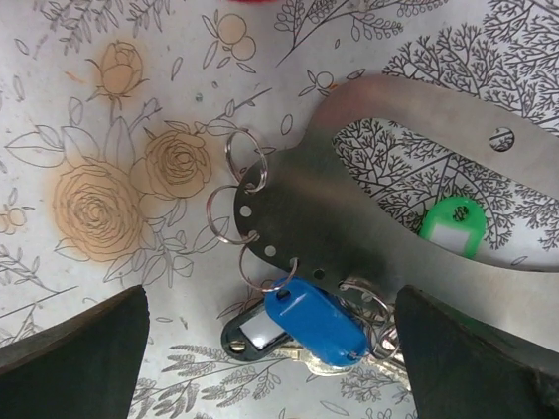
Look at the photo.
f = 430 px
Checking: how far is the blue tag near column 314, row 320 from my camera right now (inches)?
about 6.6 inches
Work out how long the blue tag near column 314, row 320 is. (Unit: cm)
about 4.4 centimeters
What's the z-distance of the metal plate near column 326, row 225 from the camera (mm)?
about 160 millimeters
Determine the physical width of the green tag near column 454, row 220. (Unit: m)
about 0.021 meters
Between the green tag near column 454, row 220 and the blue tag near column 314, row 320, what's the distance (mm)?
about 64 millimeters
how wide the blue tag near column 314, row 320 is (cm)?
about 2.3 centimeters
